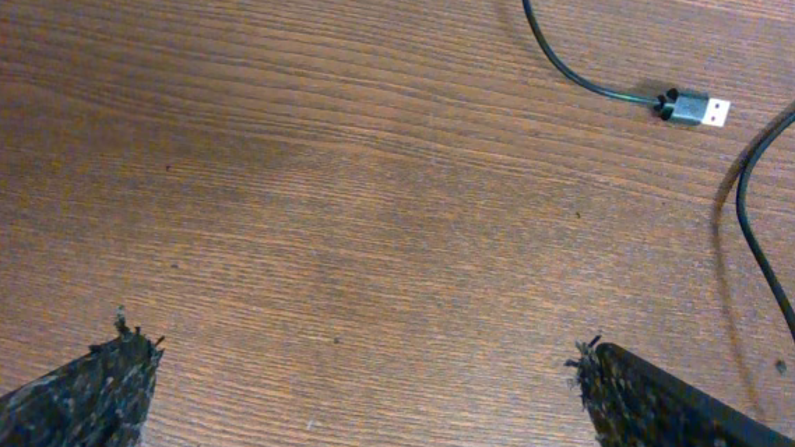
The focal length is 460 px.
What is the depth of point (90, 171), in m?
0.192
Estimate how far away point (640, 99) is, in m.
0.216
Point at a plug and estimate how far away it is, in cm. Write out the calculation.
Pixel: (688, 109)
Opposite edges: (659, 103), (727, 115)
Size in the image = √((727 − 659)² + (115 − 103)²) = 69 px
Physical size ≈ 3.3 cm
Distance from the camera = focal length × physical size / size in the image = 460 × 3.3 / 69 = 22.0 cm
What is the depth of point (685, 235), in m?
0.206
